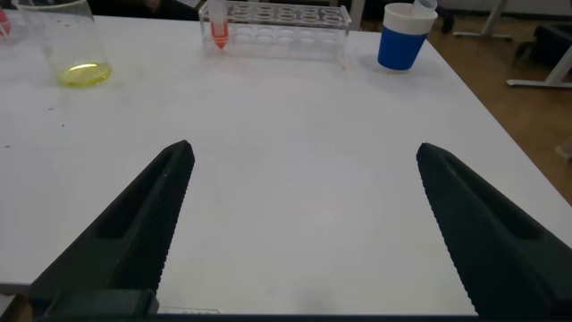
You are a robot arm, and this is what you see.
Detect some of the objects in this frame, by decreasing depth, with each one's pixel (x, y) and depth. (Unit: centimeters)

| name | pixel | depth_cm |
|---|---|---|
| clear plastic centrifuge tube | [217, 30] | 47.6 |
| clear plastic tube rack | [255, 29] | 47.3 |
| blue and white cup | [403, 33] | 43.4 |
| glass beaker | [65, 31] | 36.1 |

